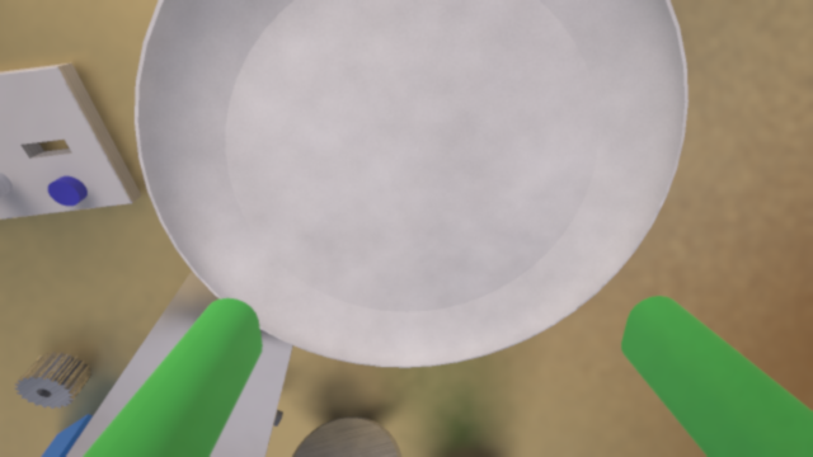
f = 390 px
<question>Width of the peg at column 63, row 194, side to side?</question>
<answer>approximately 1.4 cm</answer>
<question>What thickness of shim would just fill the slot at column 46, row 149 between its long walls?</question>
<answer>approximately 0.7 cm</answer>
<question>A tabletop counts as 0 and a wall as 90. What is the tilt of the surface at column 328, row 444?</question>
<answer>approximately 90°</answer>
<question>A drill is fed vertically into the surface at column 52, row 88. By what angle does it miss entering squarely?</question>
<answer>approximately 0°</answer>
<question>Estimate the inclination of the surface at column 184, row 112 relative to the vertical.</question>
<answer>approximately 63°</answer>
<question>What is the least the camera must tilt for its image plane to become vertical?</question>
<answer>approximately 58°</answer>
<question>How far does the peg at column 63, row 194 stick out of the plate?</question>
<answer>approximately 0.6 cm</answer>
